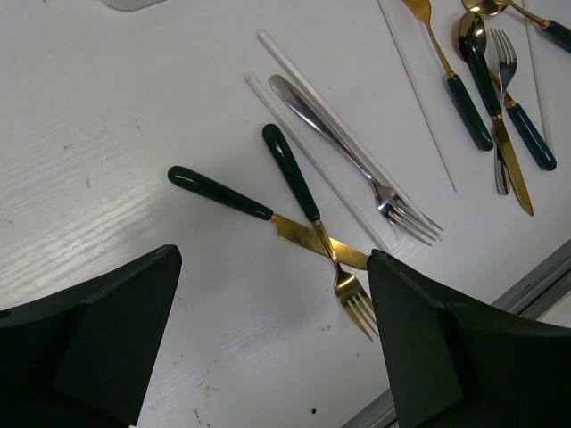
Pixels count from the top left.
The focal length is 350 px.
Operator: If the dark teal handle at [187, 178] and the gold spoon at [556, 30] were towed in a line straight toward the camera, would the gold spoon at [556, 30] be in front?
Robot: no
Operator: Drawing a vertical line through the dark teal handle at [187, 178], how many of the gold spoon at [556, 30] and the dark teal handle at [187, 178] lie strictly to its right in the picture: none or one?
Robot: one
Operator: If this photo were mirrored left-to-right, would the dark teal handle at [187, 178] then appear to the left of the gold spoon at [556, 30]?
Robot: no
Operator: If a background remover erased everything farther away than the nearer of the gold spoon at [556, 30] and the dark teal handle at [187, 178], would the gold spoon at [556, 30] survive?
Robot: no
